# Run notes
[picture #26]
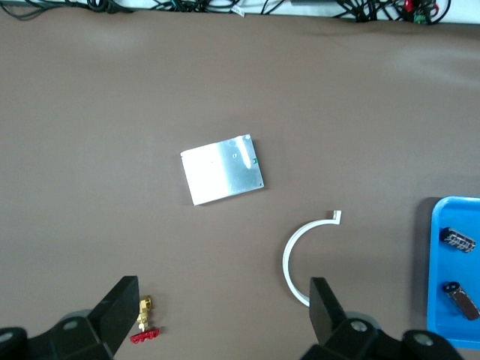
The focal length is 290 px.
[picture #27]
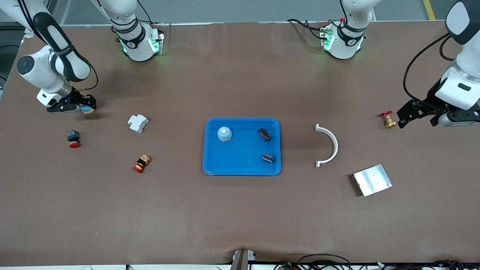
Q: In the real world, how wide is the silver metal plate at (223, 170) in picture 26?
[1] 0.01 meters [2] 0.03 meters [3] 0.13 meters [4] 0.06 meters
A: 3
